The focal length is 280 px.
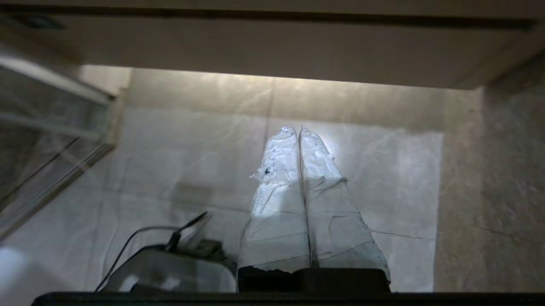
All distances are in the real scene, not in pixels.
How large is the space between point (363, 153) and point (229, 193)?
0.465 meters

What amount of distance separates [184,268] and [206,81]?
25.28 inches

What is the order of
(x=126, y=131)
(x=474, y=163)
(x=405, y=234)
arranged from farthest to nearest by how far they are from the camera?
(x=126, y=131) > (x=405, y=234) > (x=474, y=163)

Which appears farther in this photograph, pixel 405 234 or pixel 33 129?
pixel 33 129

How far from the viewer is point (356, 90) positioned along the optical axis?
915 mm

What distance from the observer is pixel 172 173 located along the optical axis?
3.217 feet

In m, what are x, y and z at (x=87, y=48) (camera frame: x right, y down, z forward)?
(-0.490, -0.278, 0.720)

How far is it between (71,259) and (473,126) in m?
1.356

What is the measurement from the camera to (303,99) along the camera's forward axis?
94.0 cm

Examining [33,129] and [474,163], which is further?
[33,129]

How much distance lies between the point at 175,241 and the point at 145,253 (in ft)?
0.248

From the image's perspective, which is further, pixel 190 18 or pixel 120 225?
pixel 120 225

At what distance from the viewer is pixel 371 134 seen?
0.888 metres

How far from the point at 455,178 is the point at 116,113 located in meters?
1.138

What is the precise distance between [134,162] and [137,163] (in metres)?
0.014

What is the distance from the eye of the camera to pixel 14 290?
1014mm

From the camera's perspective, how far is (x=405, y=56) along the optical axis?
0.547 m

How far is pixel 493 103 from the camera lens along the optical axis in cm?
60.2

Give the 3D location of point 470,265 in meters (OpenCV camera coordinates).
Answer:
(0.461, 0.263, 0.633)

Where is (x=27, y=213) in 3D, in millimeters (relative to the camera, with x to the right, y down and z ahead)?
(-938, 234, 1043)

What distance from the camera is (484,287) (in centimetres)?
57.9

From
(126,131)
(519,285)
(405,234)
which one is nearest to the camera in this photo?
(519,285)

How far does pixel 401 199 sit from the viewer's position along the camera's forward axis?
84.6cm
